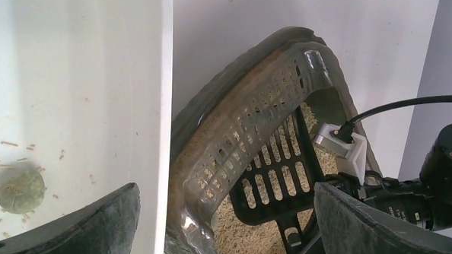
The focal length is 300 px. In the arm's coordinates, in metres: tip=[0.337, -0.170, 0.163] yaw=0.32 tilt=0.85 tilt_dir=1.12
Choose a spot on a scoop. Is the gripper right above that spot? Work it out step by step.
Scoop: pixel (278, 172)
Spot straight below the gripper: (163, 157)
Gap right in the picture ≈ 0.136 m
Gap up in the picture ≈ -0.049 m
Picture right, in the arm's axes = (cos(yaw), sin(yaw)) = (cos(0.32), sin(0.32)) = (0.949, 0.315)
Picture up, in the arm's axes = (-sin(yaw), cos(yaw)) = (-0.315, 0.949)
Move = gap right × picture right + gap up × picture up = 0.136 × (0.949, 0.315) + (-0.049) × (-0.315, 0.949) = (0.144, -0.004) m
Target = tip + move = (0.337, -0.170) + (0.144, -0.004) = (0.481, -0.174) m
Length of the move = √(0.144² + (-0.004)²) = 0.144 m
Lined up (within 0.02 m)? 0.144 ≥ 0.02, so no
